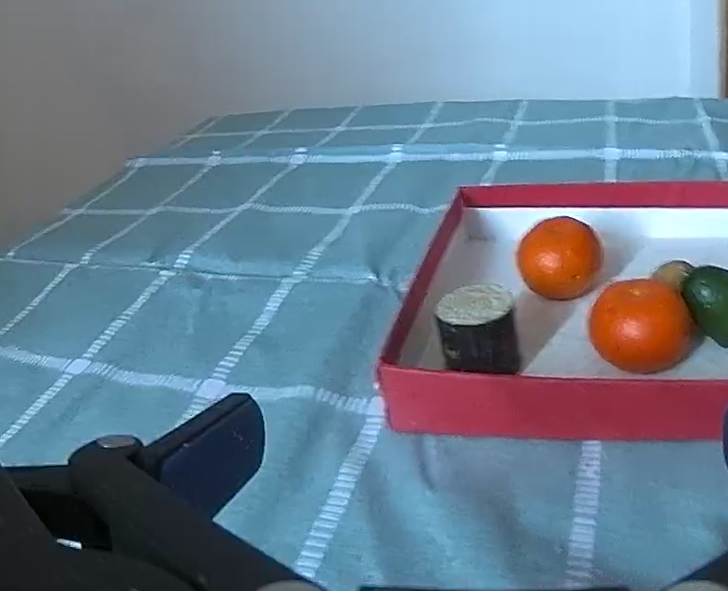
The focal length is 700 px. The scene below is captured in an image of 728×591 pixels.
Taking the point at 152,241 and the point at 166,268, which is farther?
the point at 152,241

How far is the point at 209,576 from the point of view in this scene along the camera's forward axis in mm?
70

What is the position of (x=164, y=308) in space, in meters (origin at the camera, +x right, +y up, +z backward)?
(-0.121, -0.009, -0.408)

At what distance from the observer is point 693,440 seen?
24.5cm

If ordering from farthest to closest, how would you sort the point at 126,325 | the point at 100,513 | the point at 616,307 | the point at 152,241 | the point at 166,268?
the point at 152,241
the point at 166,268
the point at 126,325
the point at 616,307
the point at 100,513

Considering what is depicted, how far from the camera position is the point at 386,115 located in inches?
28.04

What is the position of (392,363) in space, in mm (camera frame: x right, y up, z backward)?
(11, -28, -285)

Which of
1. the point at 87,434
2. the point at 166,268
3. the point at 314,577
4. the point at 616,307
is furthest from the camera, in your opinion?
the point at 166,268

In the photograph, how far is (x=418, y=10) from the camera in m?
0.88

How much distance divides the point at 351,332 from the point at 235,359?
0.06 meters

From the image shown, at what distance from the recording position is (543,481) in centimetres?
24.6

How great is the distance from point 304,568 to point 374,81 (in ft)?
2.63

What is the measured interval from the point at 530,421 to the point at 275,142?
490 mm

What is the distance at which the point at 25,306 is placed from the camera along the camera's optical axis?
439mm

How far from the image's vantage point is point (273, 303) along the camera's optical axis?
397mm

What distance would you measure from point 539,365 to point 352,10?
0.72 meters

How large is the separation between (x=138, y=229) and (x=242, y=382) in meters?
0.24

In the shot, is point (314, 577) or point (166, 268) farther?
point (166, 268)

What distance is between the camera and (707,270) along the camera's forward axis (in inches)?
11.15

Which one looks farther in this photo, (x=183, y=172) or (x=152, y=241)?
(x=183, y=172)

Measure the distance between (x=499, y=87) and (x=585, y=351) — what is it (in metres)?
0.69

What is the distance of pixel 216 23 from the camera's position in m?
0.91

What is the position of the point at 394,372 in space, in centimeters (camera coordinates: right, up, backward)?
(1.1, -2.9, -26.6)
